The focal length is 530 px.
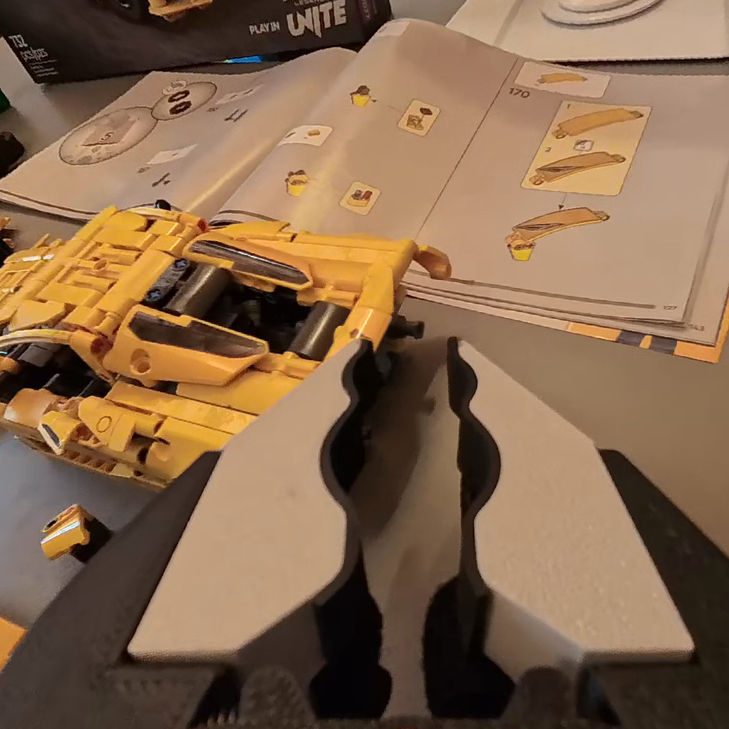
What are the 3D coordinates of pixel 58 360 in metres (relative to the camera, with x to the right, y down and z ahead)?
(-0.129, -0.001, 0.244)

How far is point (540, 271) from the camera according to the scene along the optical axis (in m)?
0.240

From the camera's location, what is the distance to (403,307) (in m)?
0.252

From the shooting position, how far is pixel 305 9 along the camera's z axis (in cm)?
44.9

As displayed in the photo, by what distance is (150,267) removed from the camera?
209 millimetres

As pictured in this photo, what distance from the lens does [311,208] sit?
0.286 m

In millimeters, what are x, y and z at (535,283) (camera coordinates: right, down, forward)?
(79, -36, 236)

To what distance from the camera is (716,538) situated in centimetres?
14.9

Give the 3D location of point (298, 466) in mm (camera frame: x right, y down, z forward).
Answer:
(-11, 18, 91)

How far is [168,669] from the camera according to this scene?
0.204ft

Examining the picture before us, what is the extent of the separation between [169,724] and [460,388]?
3.43 inches

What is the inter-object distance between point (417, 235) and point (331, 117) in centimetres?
9.9

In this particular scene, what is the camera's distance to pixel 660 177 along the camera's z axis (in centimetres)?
25.5

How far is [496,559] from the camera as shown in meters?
0.071
